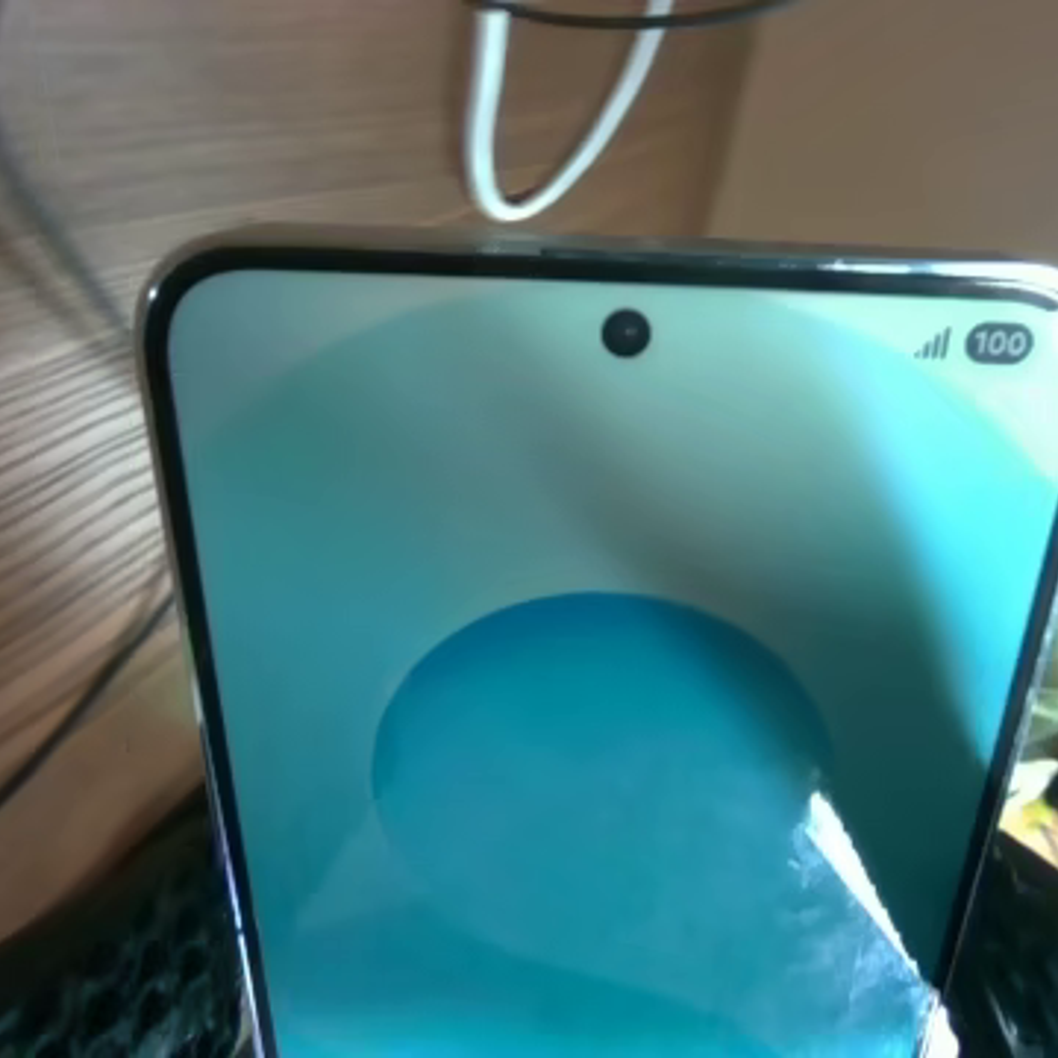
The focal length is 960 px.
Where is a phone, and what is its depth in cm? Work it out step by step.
Pixel: (630, 501)
Opposite edges: (189, 643), (1041, 643)
Span in the image = 1041 - 189 = 852 px
True span ≈ 7.2 cm
Distance from the camera = focal length * true span / span in the image = 960 * 7.2 / 852 = 8.1 cm
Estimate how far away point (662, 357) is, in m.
0.071
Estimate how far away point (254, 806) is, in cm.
8.7
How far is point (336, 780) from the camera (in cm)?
8.6
